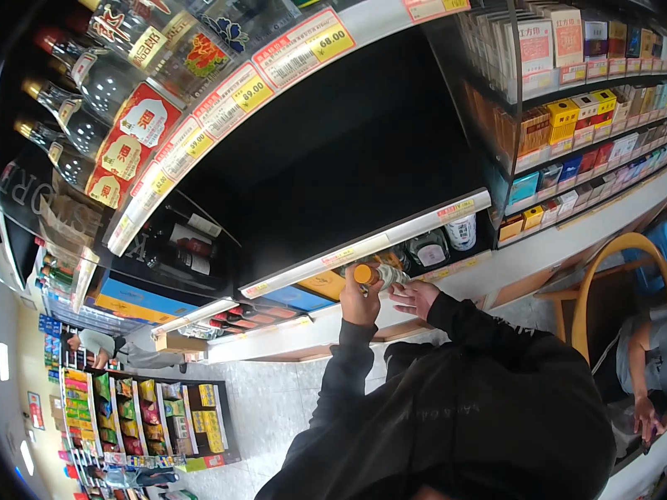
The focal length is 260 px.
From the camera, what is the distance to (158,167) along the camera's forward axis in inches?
8.41

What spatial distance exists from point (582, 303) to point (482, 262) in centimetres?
38.1

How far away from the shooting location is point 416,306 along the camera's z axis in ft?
1.805

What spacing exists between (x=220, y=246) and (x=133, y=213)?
37.8 cm

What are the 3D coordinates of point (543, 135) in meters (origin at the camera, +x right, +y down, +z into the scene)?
(0.303, -0.169, 0.249)

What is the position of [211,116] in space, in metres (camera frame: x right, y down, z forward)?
(-0.106, -0.114, 0.180)

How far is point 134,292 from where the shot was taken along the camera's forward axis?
47.5 centimetres

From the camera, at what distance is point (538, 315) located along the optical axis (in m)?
1.036

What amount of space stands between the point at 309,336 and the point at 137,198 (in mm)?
744

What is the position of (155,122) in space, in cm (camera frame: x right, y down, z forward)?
(-17.5, -12.3, 18.1)

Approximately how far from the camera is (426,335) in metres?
1.404

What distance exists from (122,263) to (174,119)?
421mm

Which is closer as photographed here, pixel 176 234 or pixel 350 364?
pixel 350 364

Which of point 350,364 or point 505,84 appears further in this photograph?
point 350,364

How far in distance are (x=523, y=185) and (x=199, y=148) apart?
495mm

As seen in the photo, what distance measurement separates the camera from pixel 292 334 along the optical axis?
873mm

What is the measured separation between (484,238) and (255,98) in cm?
60.0

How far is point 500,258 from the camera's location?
59.5 centimetres

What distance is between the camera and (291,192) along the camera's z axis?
68.7 cm

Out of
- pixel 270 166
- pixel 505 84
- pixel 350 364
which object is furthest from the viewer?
pixel 270 166

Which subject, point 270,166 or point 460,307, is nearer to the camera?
point 460,307

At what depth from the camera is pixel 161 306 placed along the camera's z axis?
1.822 ft

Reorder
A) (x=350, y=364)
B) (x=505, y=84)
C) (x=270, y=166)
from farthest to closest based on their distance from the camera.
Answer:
(x=270, y=166), (x=350, y=364), (x=505, y=84)
